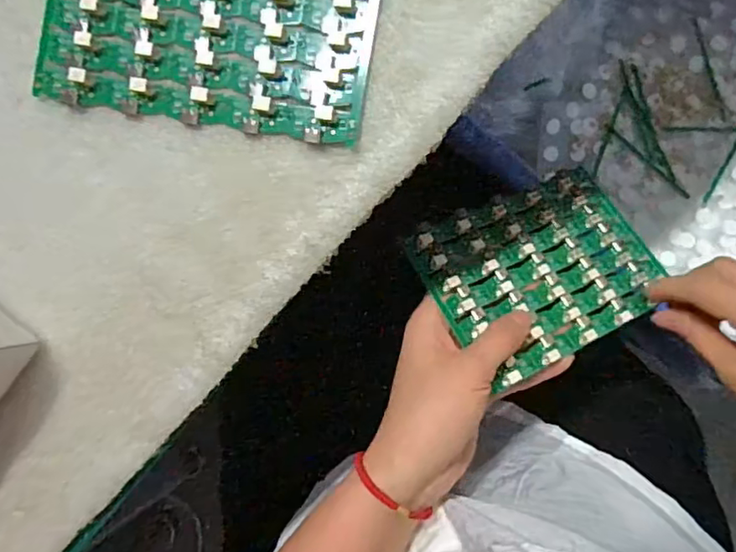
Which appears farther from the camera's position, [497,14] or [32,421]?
[32,421]

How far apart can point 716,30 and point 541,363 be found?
1.548 feet

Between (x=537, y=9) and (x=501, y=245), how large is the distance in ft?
0.522

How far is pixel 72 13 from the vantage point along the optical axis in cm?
29.4

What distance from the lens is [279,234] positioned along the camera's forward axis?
28.9 cm

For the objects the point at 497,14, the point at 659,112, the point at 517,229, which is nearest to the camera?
the point at 497,14

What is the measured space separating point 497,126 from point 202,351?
416 mm

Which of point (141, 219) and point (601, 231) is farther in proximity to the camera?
point (601, 231)

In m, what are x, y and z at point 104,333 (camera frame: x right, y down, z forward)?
(-0.130, 0.028, 0.307)

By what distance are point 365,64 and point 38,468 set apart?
25.4 centimetres

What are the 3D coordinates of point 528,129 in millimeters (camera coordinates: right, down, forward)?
(170, -155, 610)

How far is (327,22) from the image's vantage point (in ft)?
0.900

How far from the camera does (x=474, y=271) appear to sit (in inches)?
14.76

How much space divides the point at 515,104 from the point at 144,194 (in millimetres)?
425

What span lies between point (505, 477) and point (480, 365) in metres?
0.102

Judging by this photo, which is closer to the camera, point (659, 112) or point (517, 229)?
point (517, 229)

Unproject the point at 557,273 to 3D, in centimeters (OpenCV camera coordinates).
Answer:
(12.5, -0.2, 38.1)

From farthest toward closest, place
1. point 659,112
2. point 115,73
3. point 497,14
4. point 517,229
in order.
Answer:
point 659,112, point 517,229, point 115,73, point 497,14

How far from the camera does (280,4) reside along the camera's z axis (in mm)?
278

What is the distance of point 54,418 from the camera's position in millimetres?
308

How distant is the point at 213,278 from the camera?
0.297 meters

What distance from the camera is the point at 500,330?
1.111ft

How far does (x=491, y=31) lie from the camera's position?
0.871 feet
